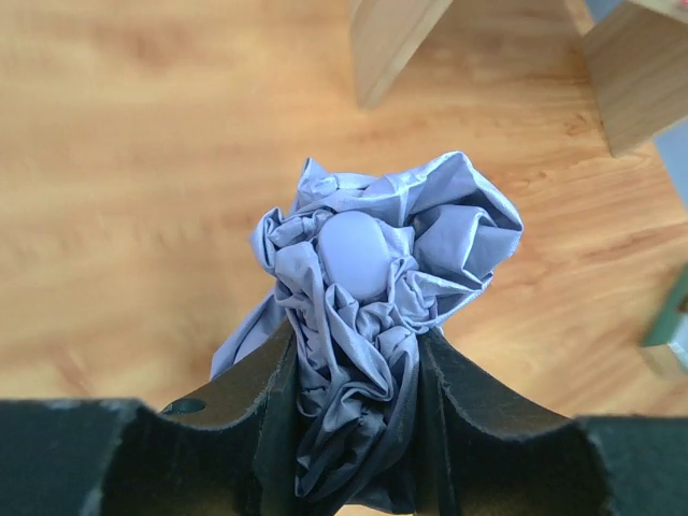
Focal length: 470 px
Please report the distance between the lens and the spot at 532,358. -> 465 mm
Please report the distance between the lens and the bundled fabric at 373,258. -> 104 mm
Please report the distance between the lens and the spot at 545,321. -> 488 mm
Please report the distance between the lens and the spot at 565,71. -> 649 mm
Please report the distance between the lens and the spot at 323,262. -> 105 mm
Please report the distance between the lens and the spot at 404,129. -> 497 mm
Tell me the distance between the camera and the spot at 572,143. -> 603 mm
